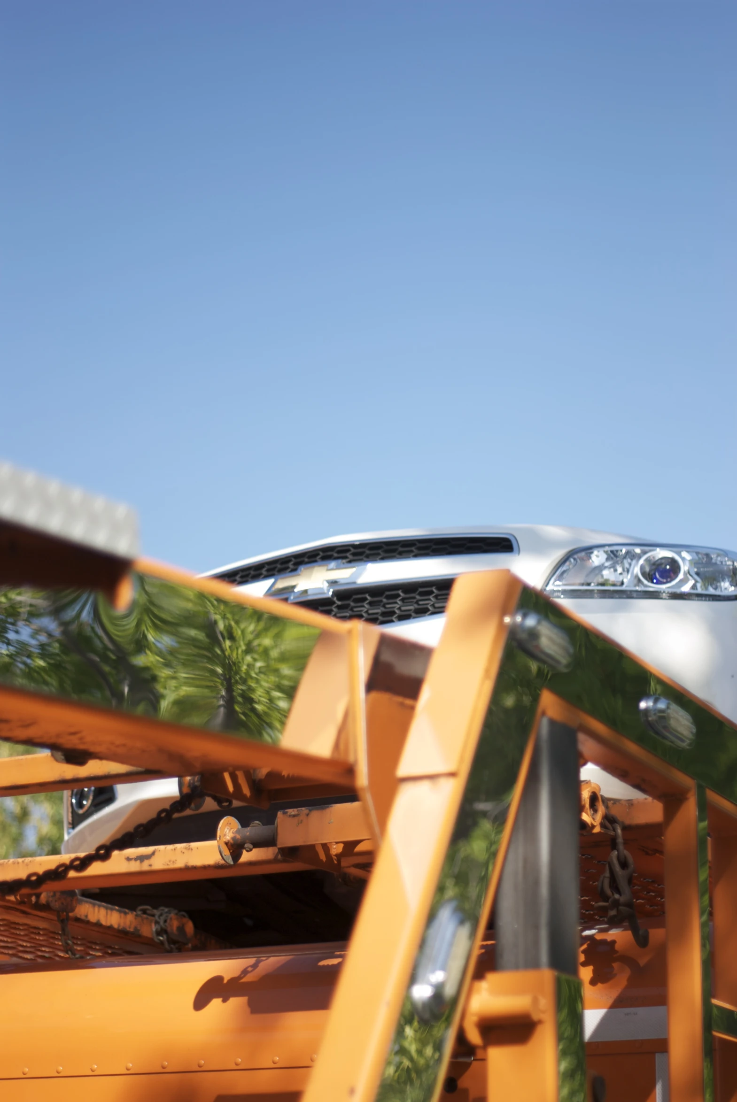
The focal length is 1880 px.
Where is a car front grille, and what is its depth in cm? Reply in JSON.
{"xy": [371, 553], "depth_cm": 456.5}
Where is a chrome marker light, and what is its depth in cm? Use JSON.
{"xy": [441, 962], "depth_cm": 227.3}
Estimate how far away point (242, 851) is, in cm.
357.9
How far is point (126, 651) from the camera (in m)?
2.286
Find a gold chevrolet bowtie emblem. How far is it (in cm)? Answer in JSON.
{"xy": [311, 579], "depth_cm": 443.0}
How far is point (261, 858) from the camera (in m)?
3.617
